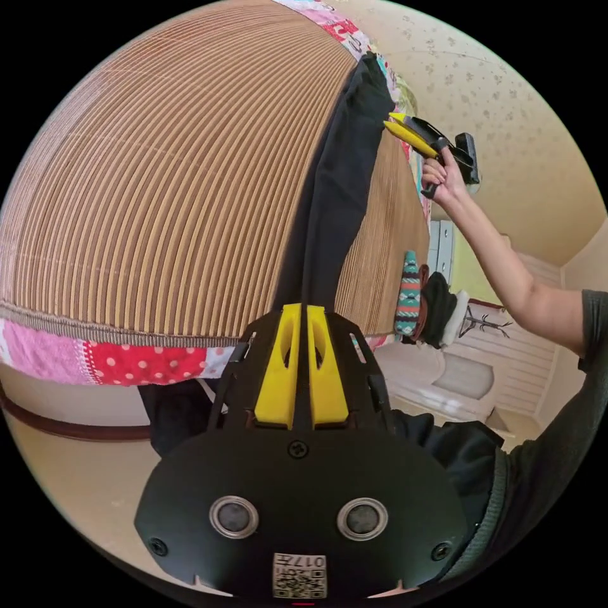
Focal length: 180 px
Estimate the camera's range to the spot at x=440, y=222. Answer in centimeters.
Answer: Maybe 155.5 cm.
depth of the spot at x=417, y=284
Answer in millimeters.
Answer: It's 615 mm away.
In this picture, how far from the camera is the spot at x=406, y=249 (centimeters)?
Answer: Somewhere near 60.4 cm.
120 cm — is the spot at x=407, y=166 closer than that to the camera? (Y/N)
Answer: Y
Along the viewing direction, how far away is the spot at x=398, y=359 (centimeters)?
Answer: About 222.7 cm.
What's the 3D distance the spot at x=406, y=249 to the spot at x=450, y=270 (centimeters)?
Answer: That's roughly 150.3 cm.
